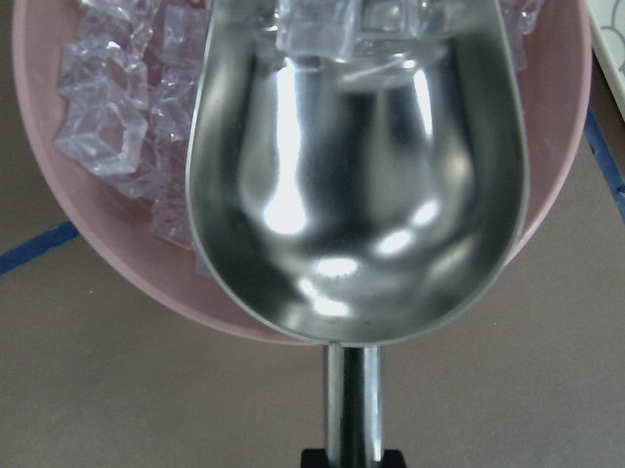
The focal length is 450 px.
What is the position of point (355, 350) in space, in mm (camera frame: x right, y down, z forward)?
(11, 31, 117)

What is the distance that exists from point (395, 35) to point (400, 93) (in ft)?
0.06

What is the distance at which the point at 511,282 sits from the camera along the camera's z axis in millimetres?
271

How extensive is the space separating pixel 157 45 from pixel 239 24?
59 mm

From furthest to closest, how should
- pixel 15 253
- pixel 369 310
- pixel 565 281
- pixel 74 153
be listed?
pixel 565 281 > pixel 15 253 > pixel 74 153 > pixel 369 310

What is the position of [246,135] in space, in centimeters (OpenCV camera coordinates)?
(-2.1, -3.1, 14.4)

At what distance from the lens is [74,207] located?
0.15m

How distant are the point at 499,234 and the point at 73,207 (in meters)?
0.14

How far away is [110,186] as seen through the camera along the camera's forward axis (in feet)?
0.58

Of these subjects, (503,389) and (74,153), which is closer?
(74,153)

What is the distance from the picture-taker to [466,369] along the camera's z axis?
27.3 cm

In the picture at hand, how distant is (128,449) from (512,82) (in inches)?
10.45

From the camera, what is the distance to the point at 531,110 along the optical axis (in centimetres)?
18.6

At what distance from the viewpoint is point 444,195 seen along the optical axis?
0.14 meters

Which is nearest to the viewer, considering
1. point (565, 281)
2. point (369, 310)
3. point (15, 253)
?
point (369, 310)

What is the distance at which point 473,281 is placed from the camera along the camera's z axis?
130 mm

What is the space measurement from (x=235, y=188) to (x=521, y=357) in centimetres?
22.3

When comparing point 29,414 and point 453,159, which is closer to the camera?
point 453,159

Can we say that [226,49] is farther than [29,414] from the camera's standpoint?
No

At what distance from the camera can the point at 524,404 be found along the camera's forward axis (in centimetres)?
27.9

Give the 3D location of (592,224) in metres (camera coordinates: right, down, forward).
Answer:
(0.169, -0.005, 0.274)

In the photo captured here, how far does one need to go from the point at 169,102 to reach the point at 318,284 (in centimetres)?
10.6

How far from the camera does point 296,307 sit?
12.9 centimetres
